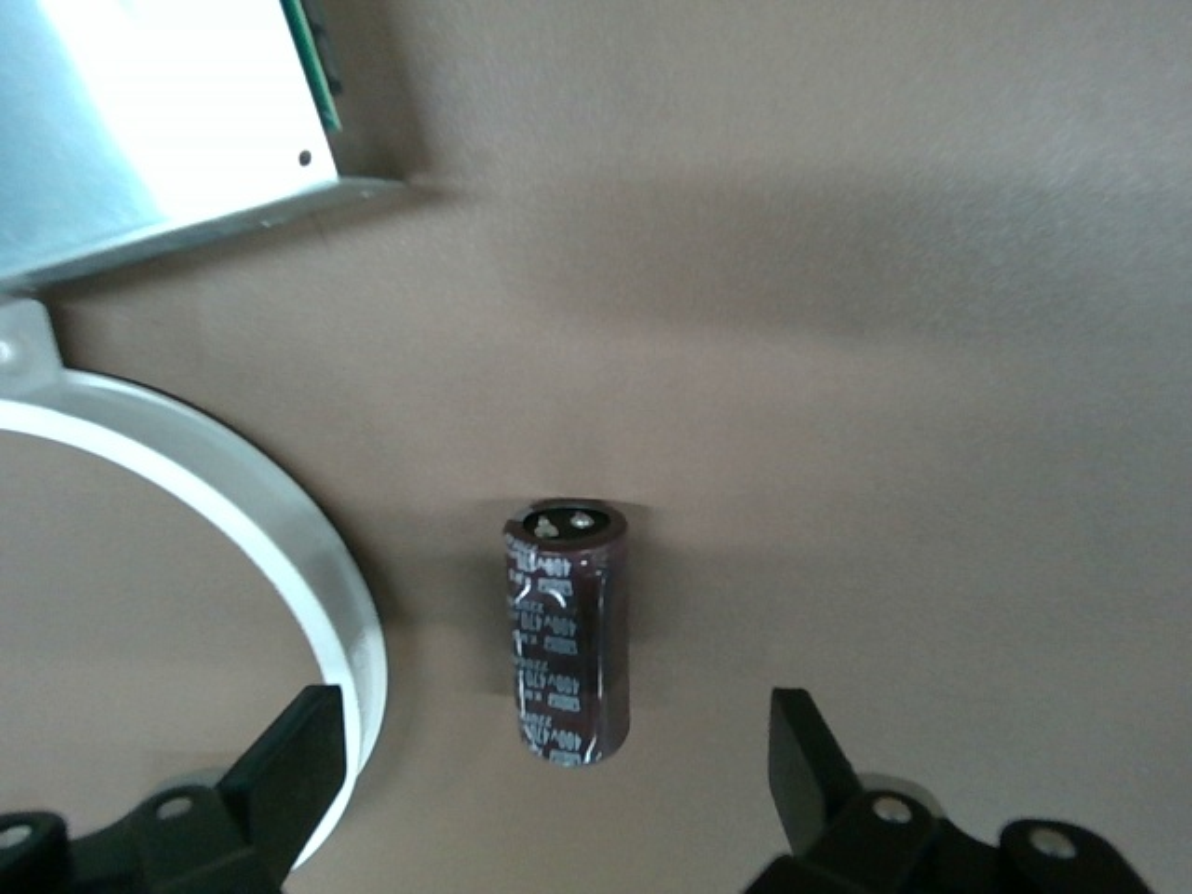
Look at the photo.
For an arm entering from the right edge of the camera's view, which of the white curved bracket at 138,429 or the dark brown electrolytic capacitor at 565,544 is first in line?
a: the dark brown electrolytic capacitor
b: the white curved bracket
a
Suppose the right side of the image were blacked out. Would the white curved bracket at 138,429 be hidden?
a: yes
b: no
b
